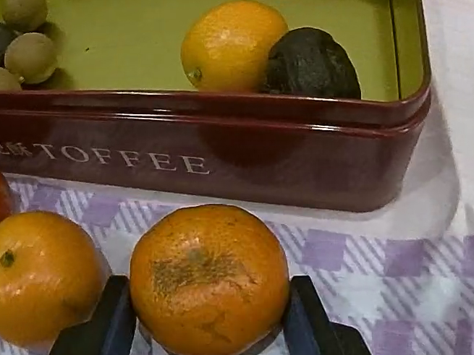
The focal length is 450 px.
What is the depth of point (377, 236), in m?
0.13
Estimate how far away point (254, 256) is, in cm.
10.7
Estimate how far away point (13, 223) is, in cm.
12.3
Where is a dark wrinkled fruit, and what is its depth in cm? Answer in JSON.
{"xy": [309, 63], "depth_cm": 12.5}
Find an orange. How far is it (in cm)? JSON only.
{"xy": [208, 272], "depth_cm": 10.4}
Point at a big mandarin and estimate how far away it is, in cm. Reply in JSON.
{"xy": [39, 278], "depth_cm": 11.3}
